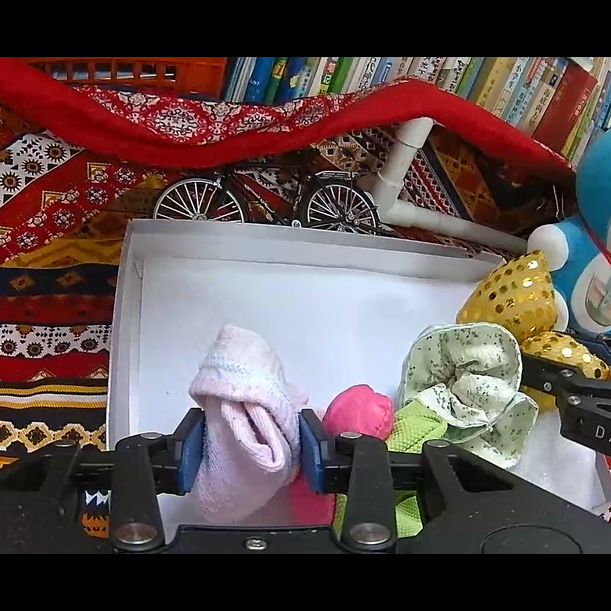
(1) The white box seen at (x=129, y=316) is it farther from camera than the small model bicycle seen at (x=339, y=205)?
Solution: no
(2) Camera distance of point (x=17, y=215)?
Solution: Maybe 0.218 meters.
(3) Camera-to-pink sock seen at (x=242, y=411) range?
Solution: Somewhere near 0.127 meters.
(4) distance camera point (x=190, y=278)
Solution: About 0.234 meters from the camera.
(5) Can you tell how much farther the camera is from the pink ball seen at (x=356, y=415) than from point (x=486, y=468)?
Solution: That's about 0.066 meters.
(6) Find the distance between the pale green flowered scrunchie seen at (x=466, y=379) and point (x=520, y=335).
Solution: Around 0.063 meters, point to point.
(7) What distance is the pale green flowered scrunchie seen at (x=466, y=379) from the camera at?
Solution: That's 0.199 meters.
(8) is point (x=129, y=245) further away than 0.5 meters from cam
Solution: no
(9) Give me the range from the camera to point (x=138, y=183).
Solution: 0.263 meters from the camera.
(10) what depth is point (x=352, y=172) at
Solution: Roughly 0.315 meters.
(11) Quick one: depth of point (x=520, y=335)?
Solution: 0.229 meters from the camera.
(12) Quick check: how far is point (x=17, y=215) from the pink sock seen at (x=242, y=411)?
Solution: I'd say 0.223 meters.
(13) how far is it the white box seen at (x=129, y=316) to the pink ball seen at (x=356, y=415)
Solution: About 0.117 meters apart.
